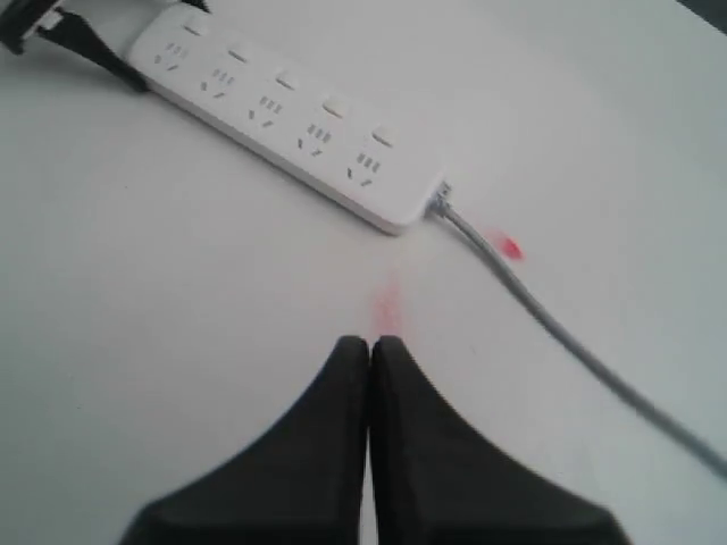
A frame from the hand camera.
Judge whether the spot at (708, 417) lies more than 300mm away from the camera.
yes

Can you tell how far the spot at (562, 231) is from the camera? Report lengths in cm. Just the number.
42.8

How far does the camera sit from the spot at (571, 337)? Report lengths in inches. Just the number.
15.7

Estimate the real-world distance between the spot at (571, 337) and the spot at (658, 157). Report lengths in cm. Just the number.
17.3

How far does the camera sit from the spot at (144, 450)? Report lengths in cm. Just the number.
35.8

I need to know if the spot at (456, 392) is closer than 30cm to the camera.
no

